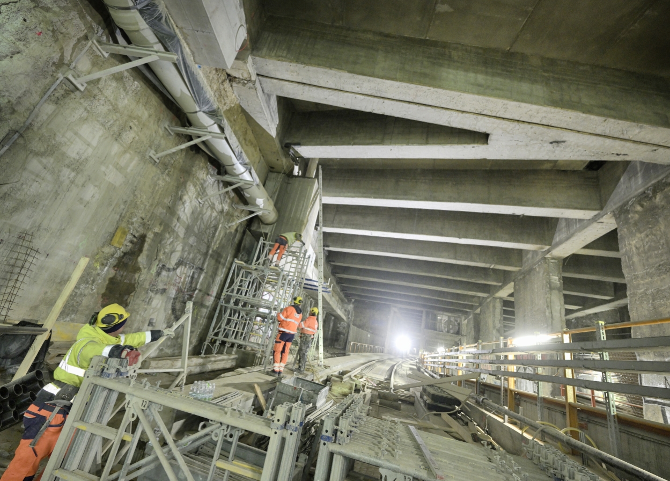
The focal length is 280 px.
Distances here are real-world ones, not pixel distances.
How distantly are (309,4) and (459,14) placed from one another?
8.72 ft

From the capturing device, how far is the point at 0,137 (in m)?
3.08

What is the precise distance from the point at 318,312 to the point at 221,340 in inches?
112

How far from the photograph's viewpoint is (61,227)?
3.92 m

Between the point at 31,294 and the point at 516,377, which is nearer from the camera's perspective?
the point at 31,294

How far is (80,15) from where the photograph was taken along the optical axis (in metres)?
3.66

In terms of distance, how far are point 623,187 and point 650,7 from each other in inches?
145

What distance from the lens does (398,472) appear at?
2.05 metres

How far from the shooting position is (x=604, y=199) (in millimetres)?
6969

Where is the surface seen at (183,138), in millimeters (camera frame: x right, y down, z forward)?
(-3151, -2128, 5902)

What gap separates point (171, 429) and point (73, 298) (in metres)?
2.66

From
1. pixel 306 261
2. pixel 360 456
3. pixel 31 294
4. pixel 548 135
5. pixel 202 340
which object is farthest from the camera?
pixel 306 261

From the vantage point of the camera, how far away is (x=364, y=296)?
2538cm

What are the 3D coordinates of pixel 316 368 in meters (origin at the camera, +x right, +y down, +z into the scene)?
(-0.60, 4.11, 9.09)

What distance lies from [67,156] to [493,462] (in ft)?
20.0

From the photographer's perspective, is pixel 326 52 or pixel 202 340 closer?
pixel 326 52

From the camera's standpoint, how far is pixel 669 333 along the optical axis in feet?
15.2

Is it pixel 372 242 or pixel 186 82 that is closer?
pixel 186 82

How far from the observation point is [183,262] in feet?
21.5

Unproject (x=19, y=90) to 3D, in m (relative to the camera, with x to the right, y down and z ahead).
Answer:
(-3.56, -1.68, 3.19)

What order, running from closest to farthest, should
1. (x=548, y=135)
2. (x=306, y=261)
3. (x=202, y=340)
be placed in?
(x=548, y=135) → (x=202, y=340) → (x=306, y=261)

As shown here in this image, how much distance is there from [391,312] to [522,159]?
31.1 meters

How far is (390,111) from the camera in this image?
18.7 feet
